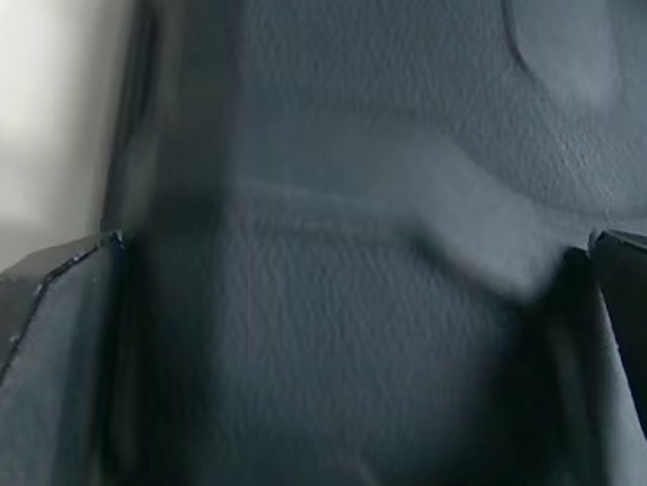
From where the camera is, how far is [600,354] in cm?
9.6

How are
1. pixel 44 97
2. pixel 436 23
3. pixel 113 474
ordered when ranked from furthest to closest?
pixel 44 97 → pixel 436 23 → pixel 113 474

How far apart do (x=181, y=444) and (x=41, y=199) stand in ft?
0.252

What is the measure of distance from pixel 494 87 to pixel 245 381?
0.059 metres

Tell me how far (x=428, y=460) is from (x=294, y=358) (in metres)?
0.021

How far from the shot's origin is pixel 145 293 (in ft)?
0.283

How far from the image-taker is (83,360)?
78mm

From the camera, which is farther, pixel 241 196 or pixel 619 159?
pixel 619 159

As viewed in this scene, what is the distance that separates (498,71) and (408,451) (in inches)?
2.32

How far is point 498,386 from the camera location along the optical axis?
92mm

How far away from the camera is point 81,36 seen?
0.498 ft

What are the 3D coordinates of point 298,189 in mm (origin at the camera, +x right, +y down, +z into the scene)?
(-3, -7, 88)

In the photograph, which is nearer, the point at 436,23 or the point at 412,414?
the point at 412,414

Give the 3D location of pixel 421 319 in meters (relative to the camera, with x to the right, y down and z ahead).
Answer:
(0.012, 0.010, 0.090)

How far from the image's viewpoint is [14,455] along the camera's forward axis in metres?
0.064

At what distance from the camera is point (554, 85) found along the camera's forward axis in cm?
11.0

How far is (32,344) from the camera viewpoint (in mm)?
67

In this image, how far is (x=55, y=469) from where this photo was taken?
0.071 metres

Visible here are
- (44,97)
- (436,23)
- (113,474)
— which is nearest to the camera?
(113,474)

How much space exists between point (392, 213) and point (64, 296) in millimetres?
42

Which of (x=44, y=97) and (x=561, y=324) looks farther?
(x=44, y=97)

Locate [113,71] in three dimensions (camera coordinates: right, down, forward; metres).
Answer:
(-0.047, -0.038, 0.150)
